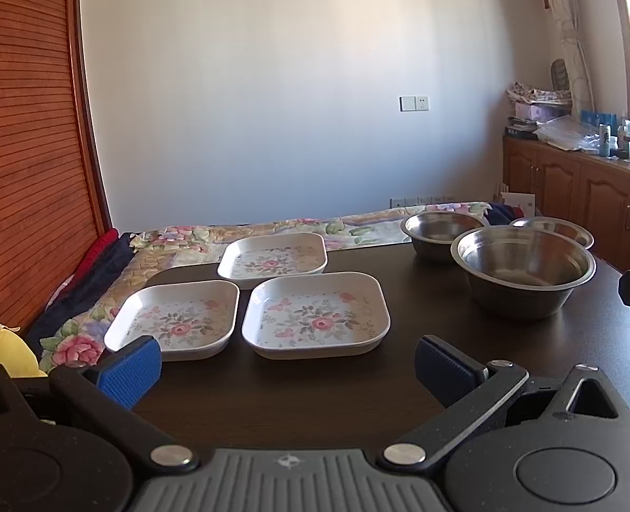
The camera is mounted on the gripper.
Which of the spot at [553, 2] and the spot at [270, 311] is at the front, depth-wise?
Answer:
The spot at [270, 311]
Please estimate how far the spot at [553, 2] lies from the spot at [601, 158].
Answer:
~1.02 m
So how far away from us is the spot at [282, 128] in this picture?
Answer:
~2.14 m
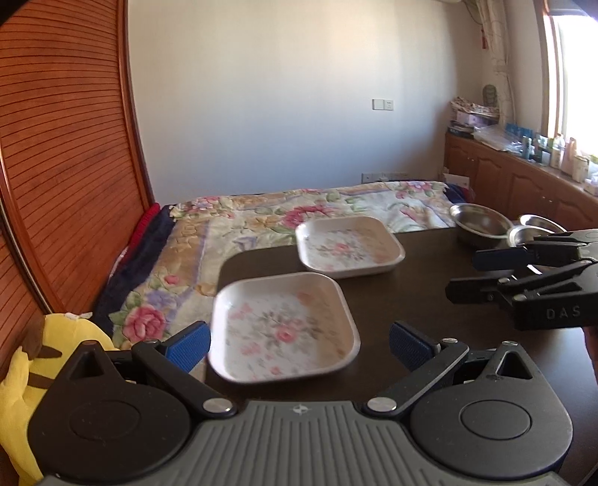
Which of the spot at [378, 165] and the spot at [407, 390] is at the front, depth-wise?
Answer:
The spot at [407, 390]
Please estimate how far the spot at [310, 410] lies from the spot at [440, 193].
Answer:
~1.49 m
So how far away from us is the spot at [440, 193] in this picture?
Answer:
~1.31 m
